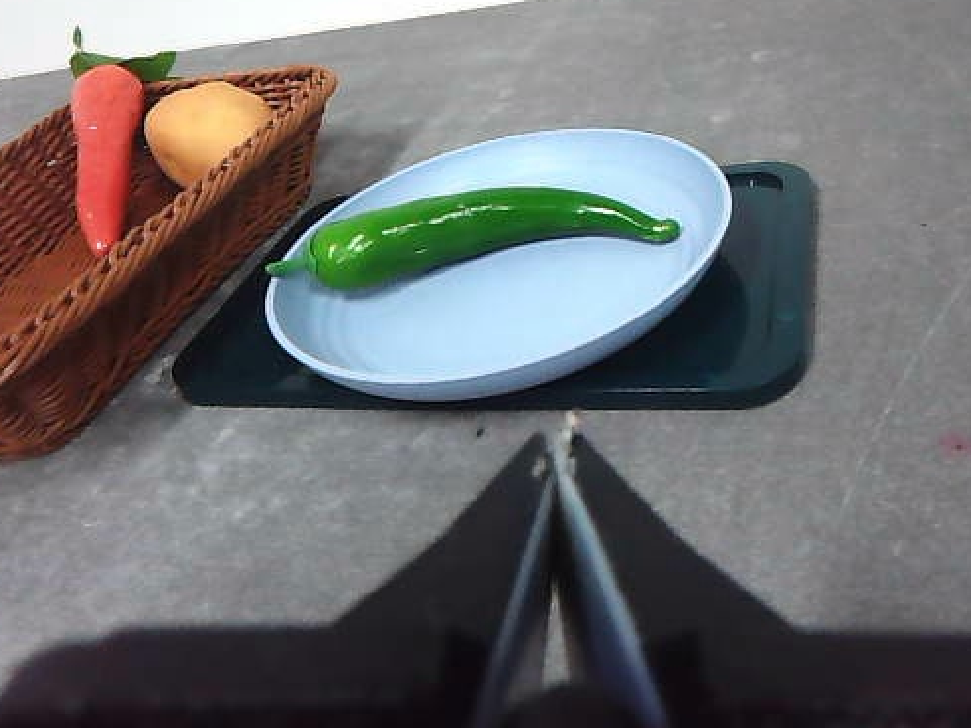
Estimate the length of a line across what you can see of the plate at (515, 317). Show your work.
Real size ~ 18.9 cm
Edges: (274, 334), (731, 197)
Size in the image = sqrt((731 - 274)**2 + (334 - 197)**2) = 477 px
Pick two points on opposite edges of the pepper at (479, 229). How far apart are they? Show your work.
Real size ~ 15.0 cm
Edges: (292, 258), (632, 207)
Size in the image = sqrt((632 - 292)**2 + (258 - 207)**2) = 344 px
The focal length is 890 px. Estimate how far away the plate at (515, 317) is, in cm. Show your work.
Distance = focal length * real size / size in the image = 890 * 18.9 / 477 = 35.3 cm
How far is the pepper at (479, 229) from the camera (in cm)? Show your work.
Distance = focal length * real size / size in the image = 890 * 15.0 / 344 = 38.8 cm
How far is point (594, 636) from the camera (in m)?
0.10
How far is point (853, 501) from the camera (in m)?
0.26
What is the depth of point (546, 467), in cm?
11.4
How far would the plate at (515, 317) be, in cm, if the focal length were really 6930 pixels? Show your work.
Distance = focal length * real size / size in the image = 6930 * 18.9 / 477 = 274.6 cm
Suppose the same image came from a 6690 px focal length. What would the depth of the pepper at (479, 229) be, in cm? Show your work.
Distance = focal length * real size / size in the image = 6690 * 15.0 / 344 = 291.7 cm
